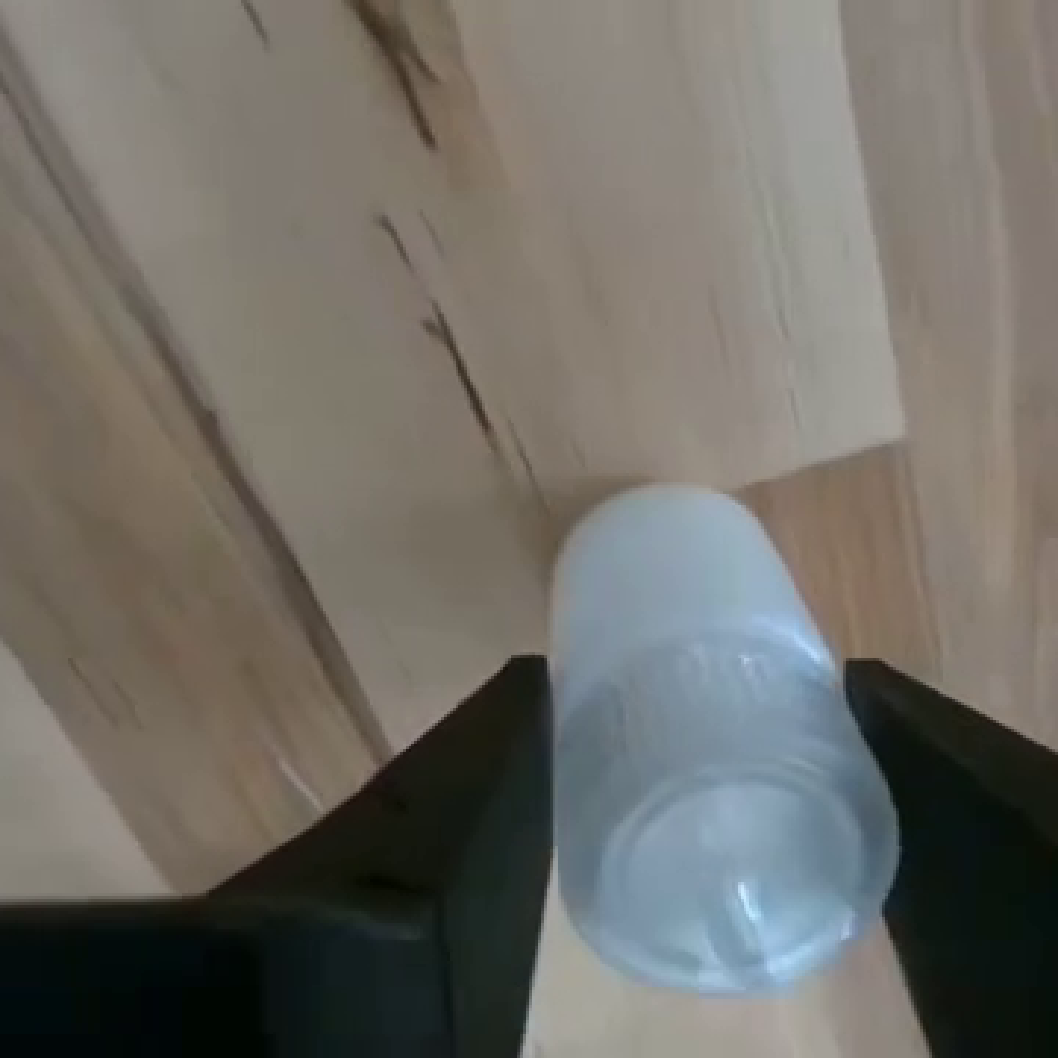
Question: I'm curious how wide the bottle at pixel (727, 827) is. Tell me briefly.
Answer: The bottle at pixel (727, 827): about 29 millimeters.

